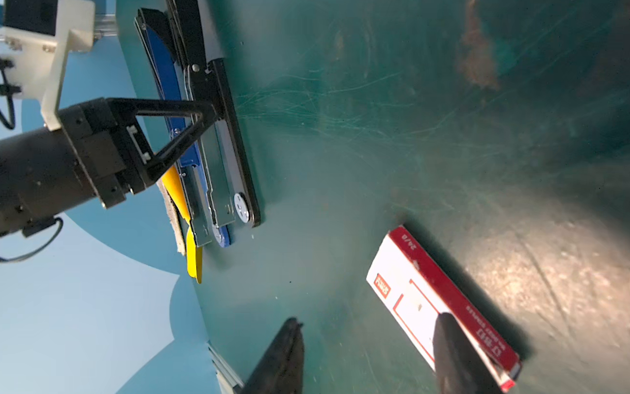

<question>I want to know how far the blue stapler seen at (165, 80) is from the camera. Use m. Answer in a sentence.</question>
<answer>The depth of the blue stapler seen at (165, 80) is 0.40 m.</answer>
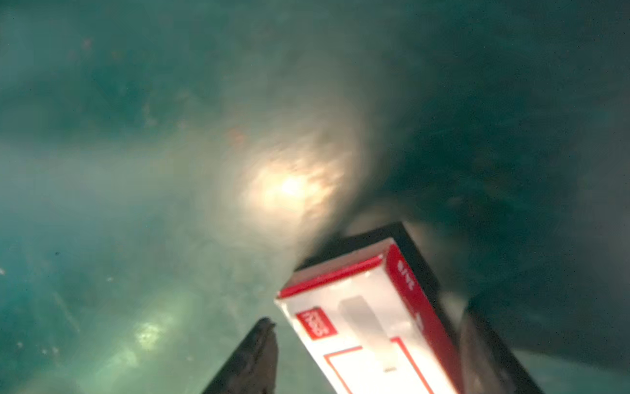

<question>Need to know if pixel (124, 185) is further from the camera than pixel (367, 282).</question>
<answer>yes</answer>
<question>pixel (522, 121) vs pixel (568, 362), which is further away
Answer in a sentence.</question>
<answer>Comparing pixel (522, 121) with pixel (568, 362), the object at greater depth is pixel (568, 362).</answer>
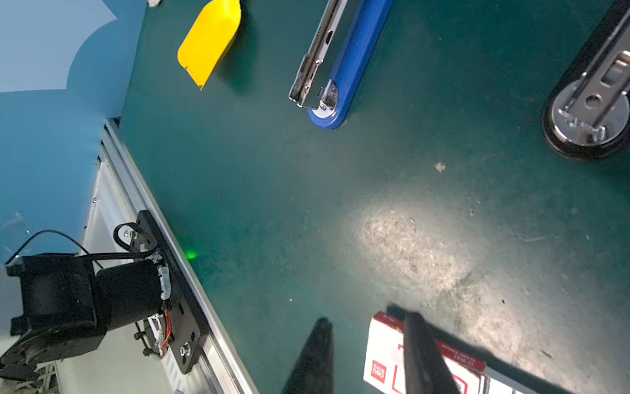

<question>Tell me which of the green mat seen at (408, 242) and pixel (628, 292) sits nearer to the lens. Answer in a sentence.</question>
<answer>Between the green mat seen at (408, 242) and pixel (628, 292), the one closer to the camera is pixel (628, 292).</answer>
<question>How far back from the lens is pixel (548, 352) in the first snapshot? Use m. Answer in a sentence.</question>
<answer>The range from the camera to pixel (548, 352) in the first snapshot is 0.12 m.</answer>
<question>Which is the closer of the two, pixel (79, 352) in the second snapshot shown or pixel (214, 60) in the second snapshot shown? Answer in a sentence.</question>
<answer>In the comparison between pixel (79, 352) in the second snapshot shown and pixel (214, 60) in the second snapshot shown, the closer to the camera is pixel (214, 60) in the second snapshot shown.</answer>
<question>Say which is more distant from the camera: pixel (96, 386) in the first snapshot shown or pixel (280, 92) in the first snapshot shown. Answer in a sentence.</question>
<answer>In terms of distance to the camera, between pixel (96, 386) in the first snapshot shown and pixel (280, 92) in the first snapshot shown the larger belongs to pixel (96, 386) in the first snapshot shown.</answer>
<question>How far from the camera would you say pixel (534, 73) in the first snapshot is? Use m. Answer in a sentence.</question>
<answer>Along the camera's viewing axis, pixel (534, 73) in the first snapshot is 0.09 m out.</answer>
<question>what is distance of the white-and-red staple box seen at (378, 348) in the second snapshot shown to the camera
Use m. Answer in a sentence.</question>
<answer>Looking through the camera, the white-and-red staple box seen at (378, 348) in the second snapshot shown is about 0.10 m away.</answer>
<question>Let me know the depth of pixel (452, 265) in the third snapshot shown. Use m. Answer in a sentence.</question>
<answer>Measured from the camera, pixel (452, 265) in the third snapshot shown is 0.19 m away.</answer>
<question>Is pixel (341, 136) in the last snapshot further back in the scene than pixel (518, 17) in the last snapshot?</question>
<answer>yes</answer>
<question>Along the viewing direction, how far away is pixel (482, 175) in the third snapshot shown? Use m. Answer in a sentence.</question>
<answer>The photo places pixel (482, 175) in the third snapshot shown at a depth of 0.17 m.</answer>
